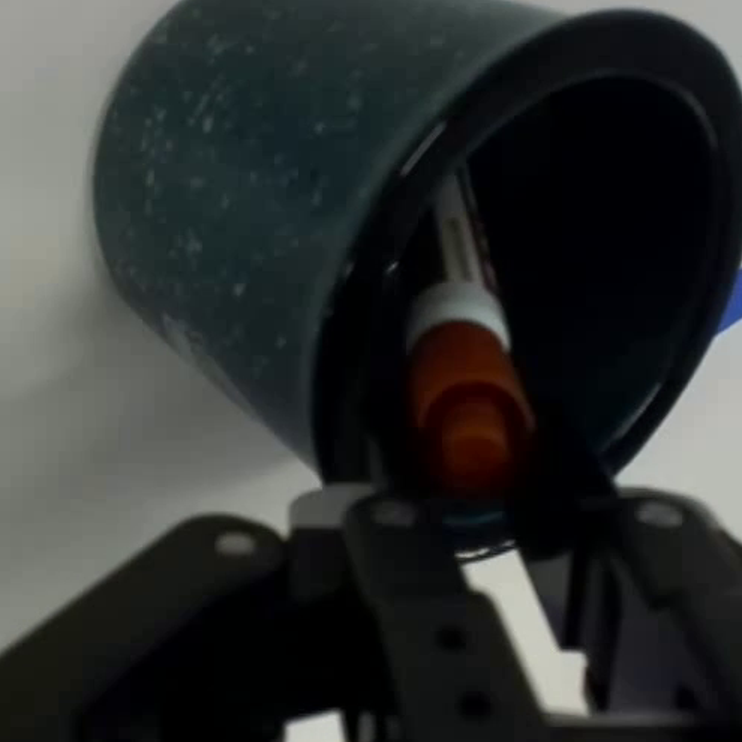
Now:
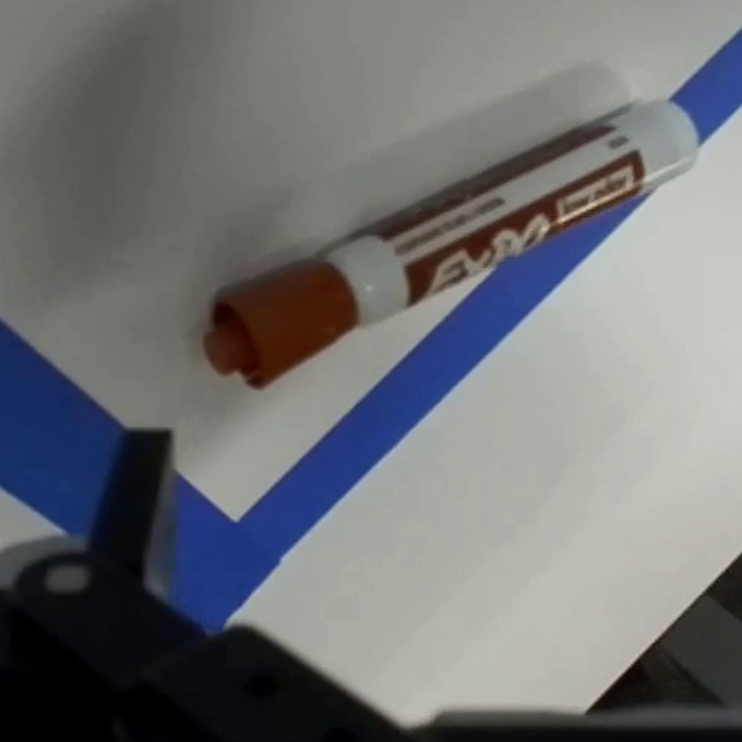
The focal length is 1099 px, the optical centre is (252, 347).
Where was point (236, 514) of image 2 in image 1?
out of view
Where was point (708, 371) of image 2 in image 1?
out of view
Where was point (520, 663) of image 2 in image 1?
out of view
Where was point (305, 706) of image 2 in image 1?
on the gripper
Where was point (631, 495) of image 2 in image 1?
out of view
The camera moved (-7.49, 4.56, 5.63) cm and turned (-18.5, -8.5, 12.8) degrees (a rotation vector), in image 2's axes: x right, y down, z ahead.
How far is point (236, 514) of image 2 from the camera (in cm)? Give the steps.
Same point in image 1: out of view, so can't triangulate
Estimated depth ≈ 24.7 cm
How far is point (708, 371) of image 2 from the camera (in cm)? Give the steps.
Same point in image 1: out of view, so can't triangulate
Estimated depth ≈ 33.0 cm
